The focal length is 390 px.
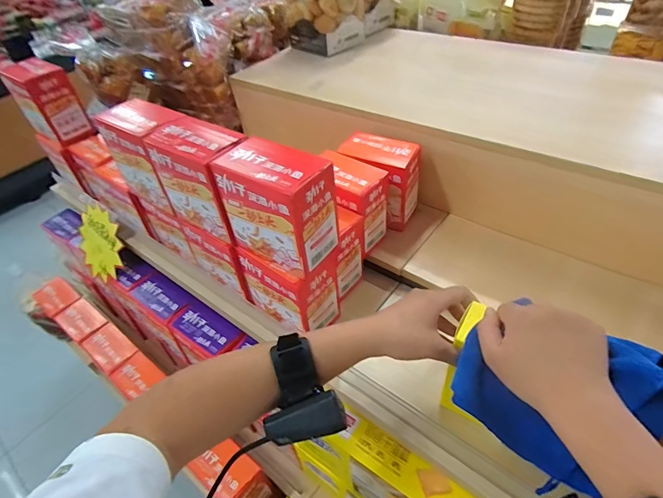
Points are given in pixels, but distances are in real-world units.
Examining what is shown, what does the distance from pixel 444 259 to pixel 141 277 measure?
22.44 inches

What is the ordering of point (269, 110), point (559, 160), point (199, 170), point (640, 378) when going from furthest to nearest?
point (269, 110) > point (559, 160) > point (199, 170) > point (640, 378)

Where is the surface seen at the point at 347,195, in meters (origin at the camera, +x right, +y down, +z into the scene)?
(0.023, -0.074, 0.540)

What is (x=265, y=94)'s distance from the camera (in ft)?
2.957

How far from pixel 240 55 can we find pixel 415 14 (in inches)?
18.90

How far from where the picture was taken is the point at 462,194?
2.185 ft

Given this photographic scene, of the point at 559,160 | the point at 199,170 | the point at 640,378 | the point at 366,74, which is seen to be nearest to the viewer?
the point at 640,378

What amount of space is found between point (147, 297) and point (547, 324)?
675 mm

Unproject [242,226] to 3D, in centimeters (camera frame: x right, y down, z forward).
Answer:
(-10.7, -2.8, 48.2)

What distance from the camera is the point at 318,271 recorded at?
0.484 meters

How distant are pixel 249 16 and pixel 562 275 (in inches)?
32.52

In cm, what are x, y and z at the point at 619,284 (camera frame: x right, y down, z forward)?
(39.4, 4.8, 52.3)

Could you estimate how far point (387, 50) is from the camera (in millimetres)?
796

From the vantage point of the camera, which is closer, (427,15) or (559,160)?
(559,160)

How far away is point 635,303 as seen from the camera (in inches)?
19.83

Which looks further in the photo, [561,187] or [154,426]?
[561,187]

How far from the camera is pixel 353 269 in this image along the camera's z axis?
1.944 feet

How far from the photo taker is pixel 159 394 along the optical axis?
1.136 feet

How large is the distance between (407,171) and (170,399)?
1.418 ft

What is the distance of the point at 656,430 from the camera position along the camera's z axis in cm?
30.2

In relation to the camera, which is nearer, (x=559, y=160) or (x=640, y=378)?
(x=640, y=378)

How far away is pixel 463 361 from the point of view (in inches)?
13.93

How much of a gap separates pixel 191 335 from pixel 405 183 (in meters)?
0.426
